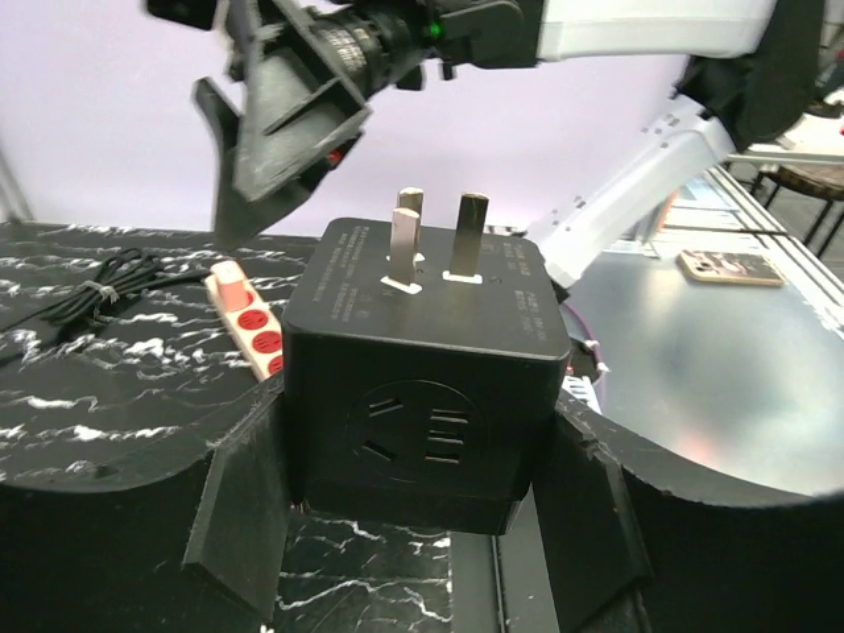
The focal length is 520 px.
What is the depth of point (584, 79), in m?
0.71
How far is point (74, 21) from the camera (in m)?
0.66
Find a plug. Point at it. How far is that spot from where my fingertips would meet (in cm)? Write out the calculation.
Where the fingertips would meet: pixel (417, 388), depth: about 14.9 cm
Plug: pixel (426, 361), depth: about 10.0 cm
Ahead = object depth - fingertip depth = 10.0 - 14.9 = -4.9 cm
Right of the fingertips: about 0.2 cm
Down from the fingertips: about -1.1 cm
Straight-line distance = sqrt(ahead^2 + right^2 + down^2) = sqrt((-4.9)^2 + 0.2^2 + (-1.1)^2) = 5.0 cm
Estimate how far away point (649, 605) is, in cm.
7.0
